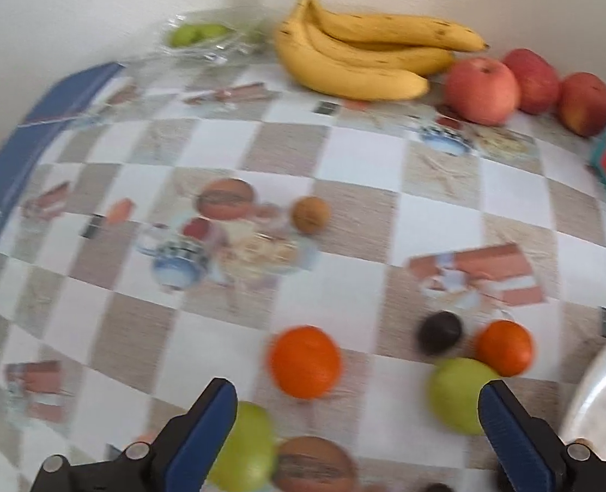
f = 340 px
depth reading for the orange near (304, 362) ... 16 centimeters
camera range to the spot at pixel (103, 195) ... 28 centimeters
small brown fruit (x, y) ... (310, 215)
